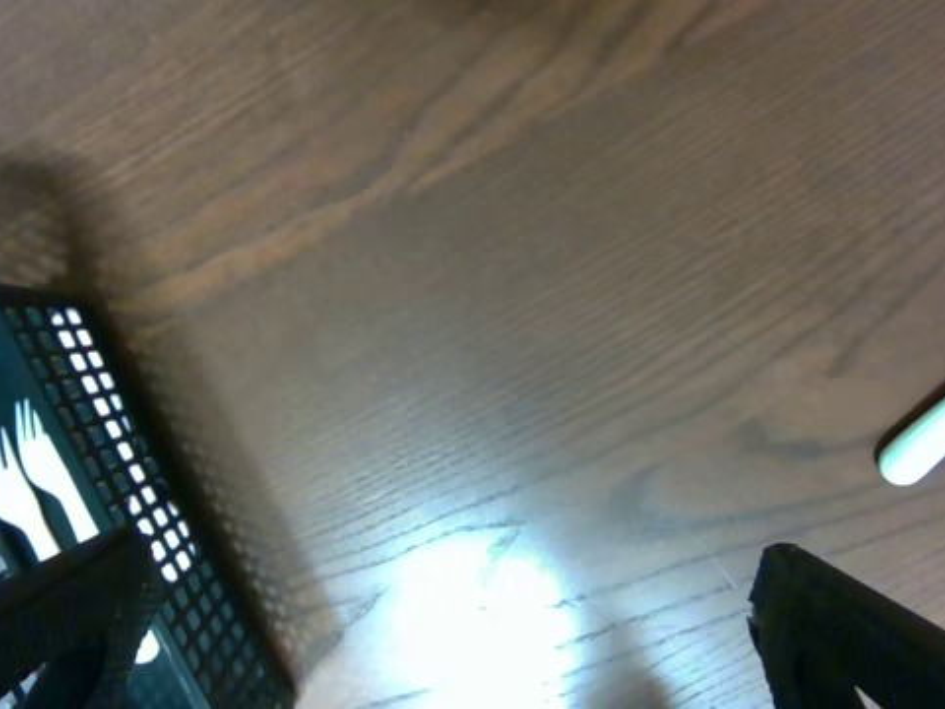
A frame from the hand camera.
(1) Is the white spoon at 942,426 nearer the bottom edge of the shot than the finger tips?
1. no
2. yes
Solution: 1
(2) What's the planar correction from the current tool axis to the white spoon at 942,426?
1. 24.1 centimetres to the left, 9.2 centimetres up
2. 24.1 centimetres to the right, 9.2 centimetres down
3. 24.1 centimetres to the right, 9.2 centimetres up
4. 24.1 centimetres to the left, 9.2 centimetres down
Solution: 2
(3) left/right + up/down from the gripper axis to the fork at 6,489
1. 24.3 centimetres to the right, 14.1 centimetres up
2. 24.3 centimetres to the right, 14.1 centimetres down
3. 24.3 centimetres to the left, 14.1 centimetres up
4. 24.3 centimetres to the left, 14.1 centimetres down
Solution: 4
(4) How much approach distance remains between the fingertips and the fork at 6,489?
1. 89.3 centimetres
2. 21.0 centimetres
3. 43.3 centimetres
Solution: 2
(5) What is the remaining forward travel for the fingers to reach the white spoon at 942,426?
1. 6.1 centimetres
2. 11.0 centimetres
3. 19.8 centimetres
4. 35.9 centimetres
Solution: 3
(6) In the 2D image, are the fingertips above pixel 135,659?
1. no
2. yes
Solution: 2
